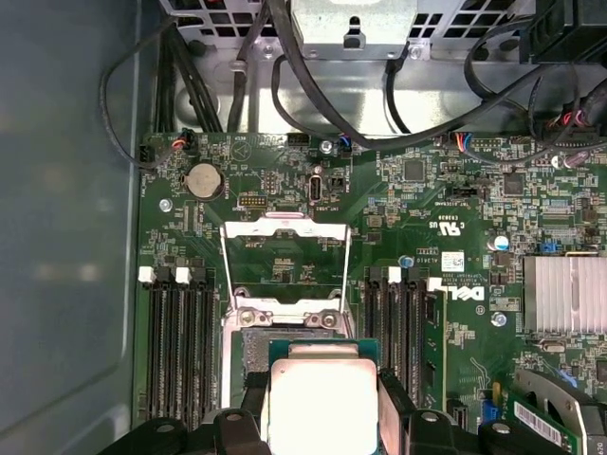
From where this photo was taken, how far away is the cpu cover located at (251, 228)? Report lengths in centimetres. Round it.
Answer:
Roughly 22 cm.
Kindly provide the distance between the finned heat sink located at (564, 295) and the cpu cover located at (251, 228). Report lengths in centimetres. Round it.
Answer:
My estimate is 18 cm.
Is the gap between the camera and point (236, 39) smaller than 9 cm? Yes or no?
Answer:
No.
